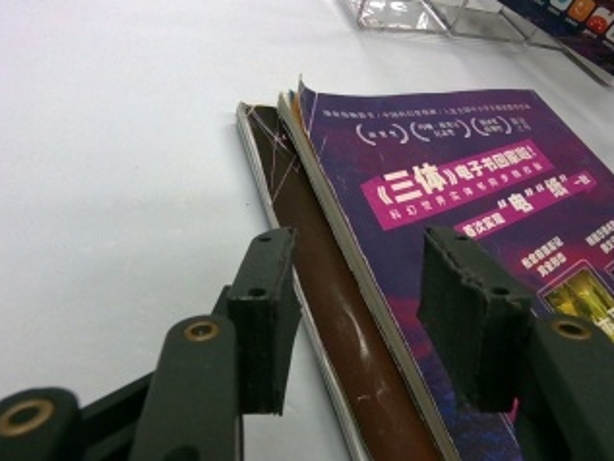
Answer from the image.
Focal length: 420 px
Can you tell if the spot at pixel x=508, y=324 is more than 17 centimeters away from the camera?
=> Nope
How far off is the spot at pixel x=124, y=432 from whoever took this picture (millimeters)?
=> 64 millimeters
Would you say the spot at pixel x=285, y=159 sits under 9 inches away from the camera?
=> Yep
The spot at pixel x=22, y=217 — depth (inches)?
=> 6.0 inches
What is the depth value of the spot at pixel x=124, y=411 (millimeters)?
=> 66 millimeters
